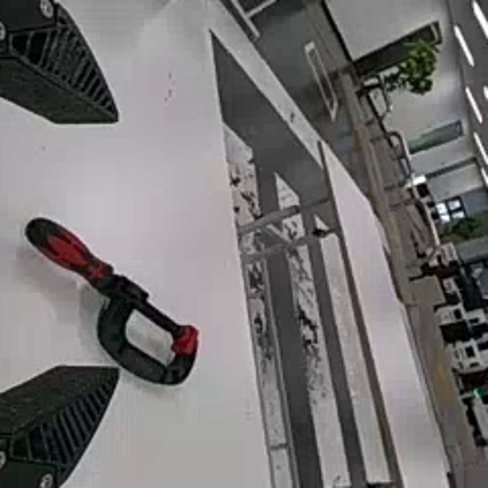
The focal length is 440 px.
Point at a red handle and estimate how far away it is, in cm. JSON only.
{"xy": [53, 238], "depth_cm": 32.6}
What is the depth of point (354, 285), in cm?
125.0
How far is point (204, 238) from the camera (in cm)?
58.6
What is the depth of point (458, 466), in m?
5.78
